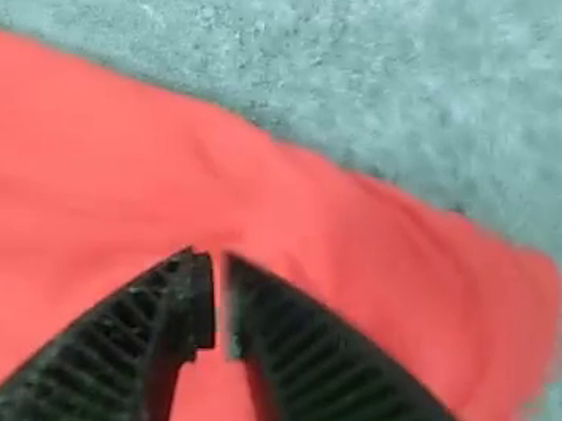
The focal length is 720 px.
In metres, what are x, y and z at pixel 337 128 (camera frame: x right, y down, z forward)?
(0.016, -0.022, 0.195)

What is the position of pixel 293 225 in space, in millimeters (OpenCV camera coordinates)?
(3, 4, 195)

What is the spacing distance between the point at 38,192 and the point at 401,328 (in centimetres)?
10.6

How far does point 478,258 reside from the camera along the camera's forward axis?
20.0cm

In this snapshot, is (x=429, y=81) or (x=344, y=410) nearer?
(x=344, y=410)

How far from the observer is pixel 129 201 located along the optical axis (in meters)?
0.197

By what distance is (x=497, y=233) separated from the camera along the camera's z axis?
0.659 ft

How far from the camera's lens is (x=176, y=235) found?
19.9 cm

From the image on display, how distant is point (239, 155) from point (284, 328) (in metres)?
0.091

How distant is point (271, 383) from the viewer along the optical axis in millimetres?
98

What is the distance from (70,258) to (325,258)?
7.0 cm

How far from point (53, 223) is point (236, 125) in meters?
0.058

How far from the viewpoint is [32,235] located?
0.650 feet

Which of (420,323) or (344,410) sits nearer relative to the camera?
(344,410)

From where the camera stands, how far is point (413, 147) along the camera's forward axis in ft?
0.646

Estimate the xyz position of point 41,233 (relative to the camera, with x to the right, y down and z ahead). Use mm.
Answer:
(-66, 6, 198)

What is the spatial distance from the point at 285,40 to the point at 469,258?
0.078 m

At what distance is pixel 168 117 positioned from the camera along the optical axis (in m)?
0.191

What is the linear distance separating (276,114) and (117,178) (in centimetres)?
4.7

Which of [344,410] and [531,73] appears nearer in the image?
[344,410]

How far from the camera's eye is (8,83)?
189 mm
